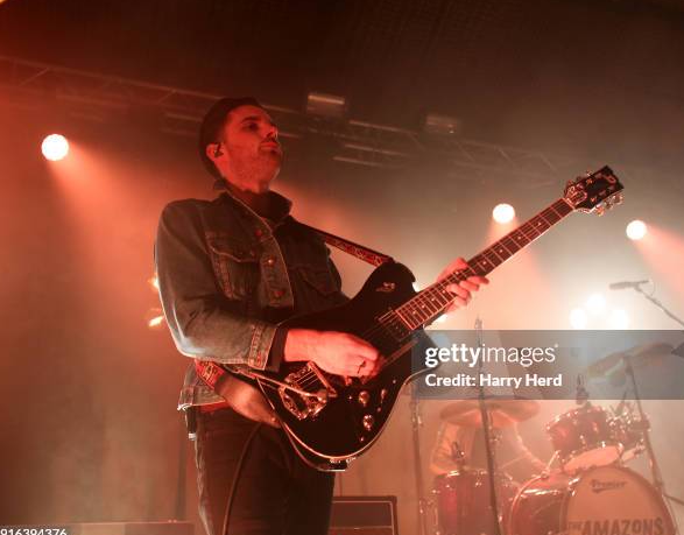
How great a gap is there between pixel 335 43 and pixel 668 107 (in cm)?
362

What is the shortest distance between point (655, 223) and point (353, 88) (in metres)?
3.98

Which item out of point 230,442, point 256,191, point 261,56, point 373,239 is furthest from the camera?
point 373,239

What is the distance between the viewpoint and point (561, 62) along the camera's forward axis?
6218 mm

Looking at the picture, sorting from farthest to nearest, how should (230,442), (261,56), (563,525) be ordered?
(261,56) → (563,525) → (230,442)

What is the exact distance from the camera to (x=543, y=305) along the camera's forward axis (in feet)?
24.3

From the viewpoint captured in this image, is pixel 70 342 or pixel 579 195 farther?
pixel 70 342

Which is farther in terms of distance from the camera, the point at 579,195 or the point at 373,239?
the point at 373,239

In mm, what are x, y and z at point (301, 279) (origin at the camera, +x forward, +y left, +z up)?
(2325, 146, -42)

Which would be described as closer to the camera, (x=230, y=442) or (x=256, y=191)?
(x=230, y=442)

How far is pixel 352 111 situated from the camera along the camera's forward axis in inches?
254

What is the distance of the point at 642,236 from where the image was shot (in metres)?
7.57

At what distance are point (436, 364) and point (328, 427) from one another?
1.65 feet

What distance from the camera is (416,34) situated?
231 inches

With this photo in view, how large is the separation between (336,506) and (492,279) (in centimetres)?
428

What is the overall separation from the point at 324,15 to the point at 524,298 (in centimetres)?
386

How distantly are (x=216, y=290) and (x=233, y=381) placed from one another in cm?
31

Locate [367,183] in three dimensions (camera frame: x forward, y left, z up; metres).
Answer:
(7.15, -0.28, 0.93)

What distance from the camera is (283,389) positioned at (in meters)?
1.92

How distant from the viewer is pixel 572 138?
6.95 meters

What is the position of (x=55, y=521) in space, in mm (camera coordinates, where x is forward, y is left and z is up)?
(5416, 2393, -2121)

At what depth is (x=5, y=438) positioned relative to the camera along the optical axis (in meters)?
5.50

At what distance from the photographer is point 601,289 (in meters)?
7.43
